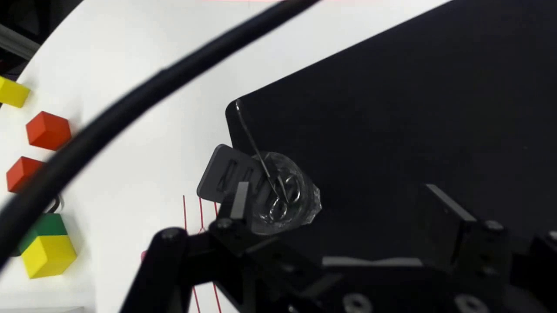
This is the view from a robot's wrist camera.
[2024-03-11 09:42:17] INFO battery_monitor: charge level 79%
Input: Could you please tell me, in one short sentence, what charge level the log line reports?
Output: The log line reports a charge level of 79%.
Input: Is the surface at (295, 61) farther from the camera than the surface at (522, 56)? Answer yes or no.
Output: yes
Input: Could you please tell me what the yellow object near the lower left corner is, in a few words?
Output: A yellow block
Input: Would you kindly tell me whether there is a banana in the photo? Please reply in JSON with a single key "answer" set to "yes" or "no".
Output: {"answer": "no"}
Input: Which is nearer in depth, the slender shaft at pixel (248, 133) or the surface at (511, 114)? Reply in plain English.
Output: Comparing the slender shaft at pixel (248, 133) with the surface at (511, 114), the nearer to the camera is the surface at (511, 114).
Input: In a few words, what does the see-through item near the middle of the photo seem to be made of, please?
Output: Clear plastic
